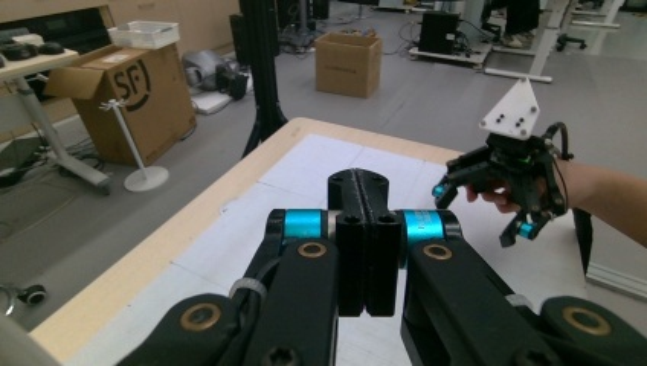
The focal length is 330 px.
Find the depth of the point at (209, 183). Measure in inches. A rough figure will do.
about 65 inches
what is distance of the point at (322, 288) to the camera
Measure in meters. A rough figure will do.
about 0.06 meters
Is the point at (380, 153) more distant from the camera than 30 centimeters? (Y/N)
Y
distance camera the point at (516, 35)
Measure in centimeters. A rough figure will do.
about 333 centimeters
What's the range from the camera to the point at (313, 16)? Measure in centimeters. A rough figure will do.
about 417 centimeters
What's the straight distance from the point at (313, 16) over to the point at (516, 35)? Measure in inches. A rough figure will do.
about 92 inches
